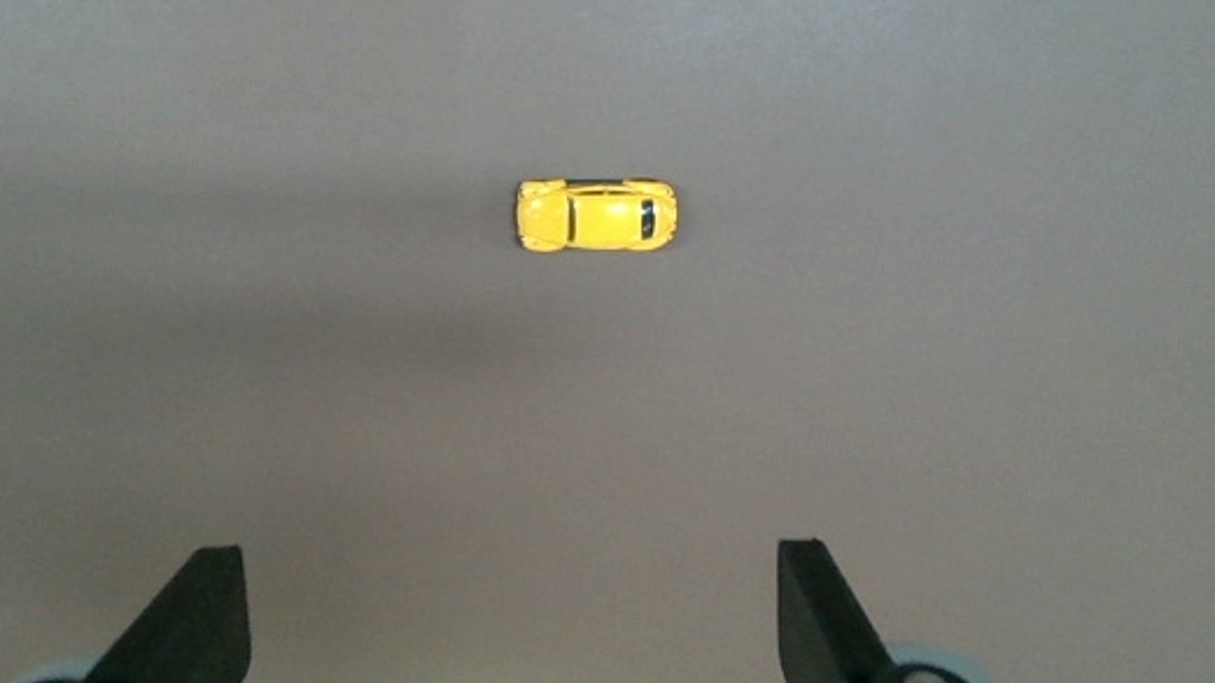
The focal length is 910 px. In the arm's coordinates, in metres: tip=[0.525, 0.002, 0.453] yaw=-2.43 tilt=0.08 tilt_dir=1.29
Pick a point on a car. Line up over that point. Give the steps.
Car: pixel (593, 215)
Going straight down, the gripper lands at: (593, 215)
Error right in the picture ≈ 0.001 m
Error up in the picture ≈ 0.001 m
Picture right, in the arm's axes = (cos(yaw), sin(yaw)) = (cos(-2.43), sin(-2.43)) = (-0.757, -0.653)
Picture up, in the arm's axes = (-sin(yaw), cos(yaw)) = (0.653, -0.757)
Move = error right × picture right + error up × picture up = 0.001 × (-0.757, -0.653) + 0.001 × (0.653, -0.757) = (0.000, -0.001) m
Target = tip + move = (0.525, 0.002) + (0.000, -0.001) = (0.525, 0.001) m
Length of the move = √(0.000² + (-0.001)²) = 0.001 m
Lined up before the move (within 0.02 m)? 0.001 < 0.02, so yes
